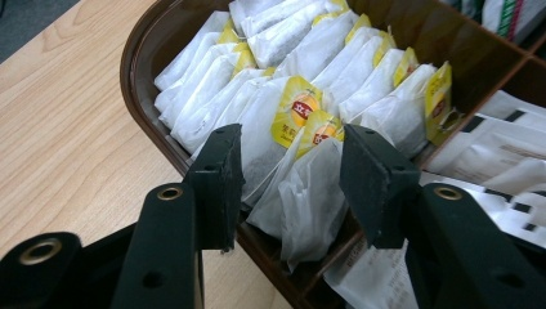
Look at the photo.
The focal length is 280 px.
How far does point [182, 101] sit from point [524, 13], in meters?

0.160

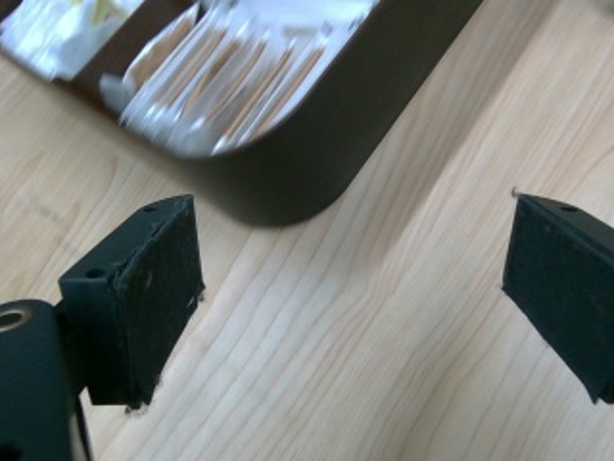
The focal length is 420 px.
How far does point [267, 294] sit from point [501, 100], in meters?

0.138

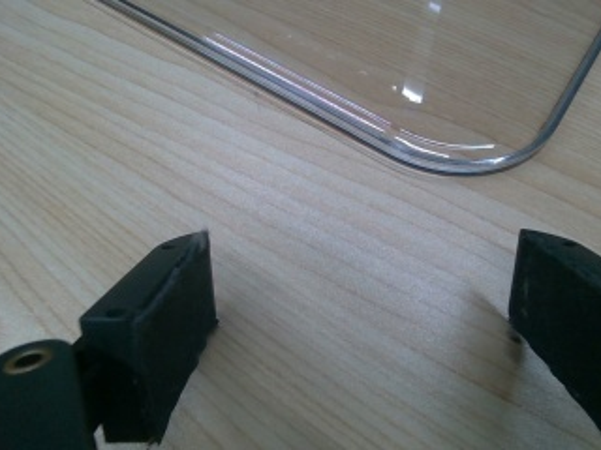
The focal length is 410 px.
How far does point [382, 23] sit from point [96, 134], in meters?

0.116

